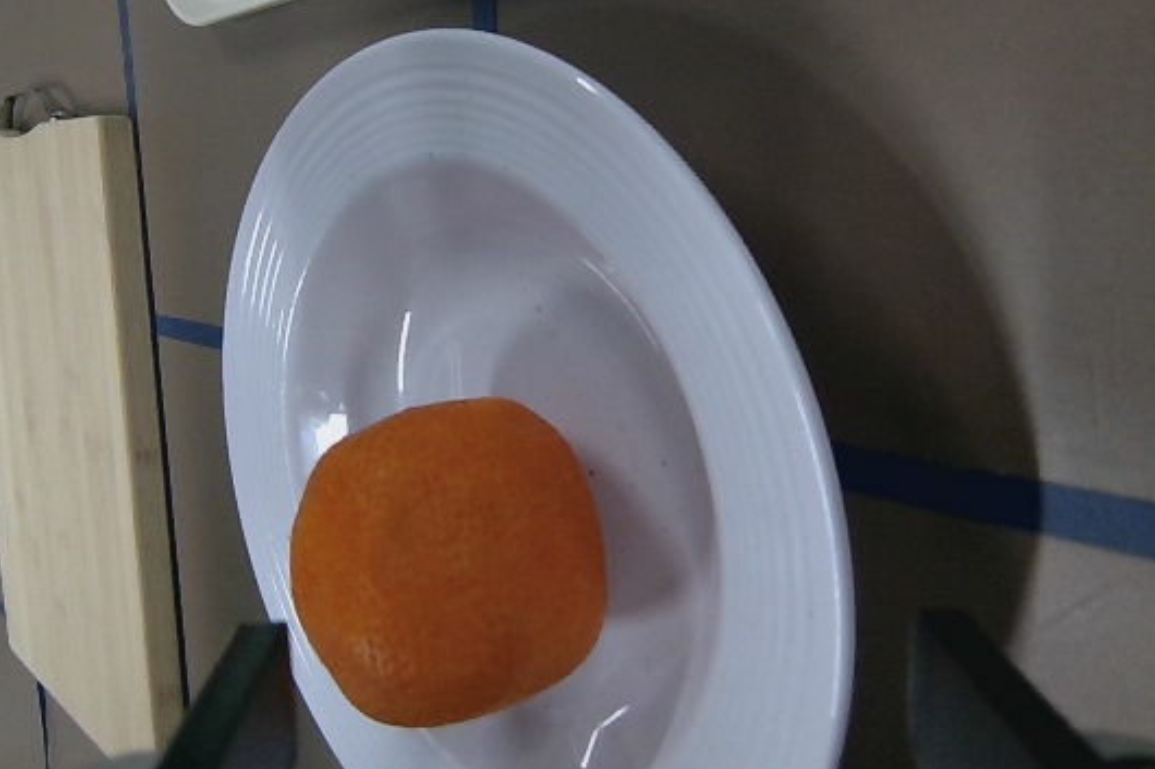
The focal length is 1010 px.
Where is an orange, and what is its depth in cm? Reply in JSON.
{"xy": [454, 558], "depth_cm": 20.5}
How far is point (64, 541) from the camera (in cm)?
52.9
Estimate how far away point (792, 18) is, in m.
0.20
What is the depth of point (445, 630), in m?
0.20
